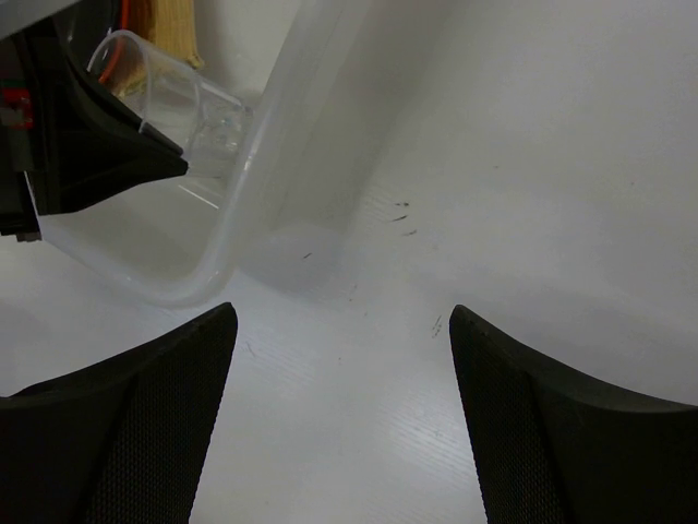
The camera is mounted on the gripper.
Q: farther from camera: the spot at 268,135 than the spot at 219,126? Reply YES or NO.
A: NO
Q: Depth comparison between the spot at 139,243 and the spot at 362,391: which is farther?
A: I think the spot at 362,391.
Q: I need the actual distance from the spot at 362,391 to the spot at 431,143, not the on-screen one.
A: About 20.3 cm.
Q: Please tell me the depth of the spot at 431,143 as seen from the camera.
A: 31.9 cm or so.
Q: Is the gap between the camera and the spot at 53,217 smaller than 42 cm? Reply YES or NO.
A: YES
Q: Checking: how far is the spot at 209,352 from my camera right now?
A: 12.4 cm.
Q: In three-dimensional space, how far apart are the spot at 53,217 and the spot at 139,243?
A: The distance is about 4.7 cm.
